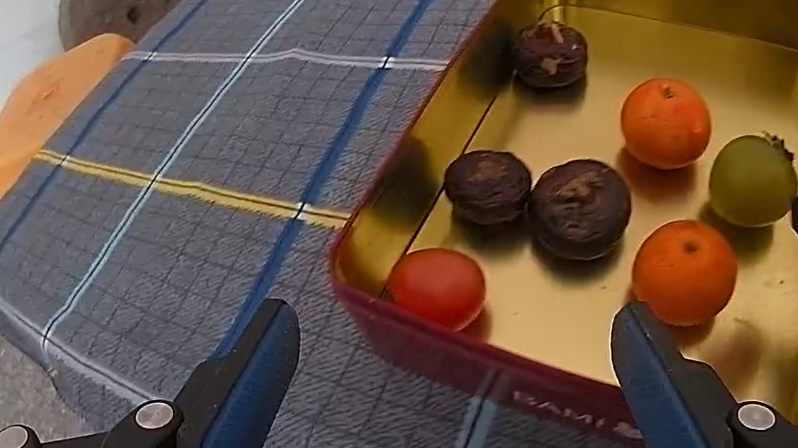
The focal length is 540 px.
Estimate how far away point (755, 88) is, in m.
0.248
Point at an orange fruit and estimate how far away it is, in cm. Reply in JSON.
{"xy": [684, 261], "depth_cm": 16.1}
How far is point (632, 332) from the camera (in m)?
0.101
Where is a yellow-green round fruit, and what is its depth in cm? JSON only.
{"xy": [752, 171], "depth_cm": 17.9}
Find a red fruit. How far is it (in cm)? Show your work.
Pixel: (438, 285)
Edges: (397, 263), (483, 306)
Size in pixels = √((483 - 397)² + (306 - 263)²) = 96 px
True size ≈ 3.2 cm
Distance = focal length × true size / size in pixels = 540 × 3.2 / 96 = 18.0 cm
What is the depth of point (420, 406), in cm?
17.0
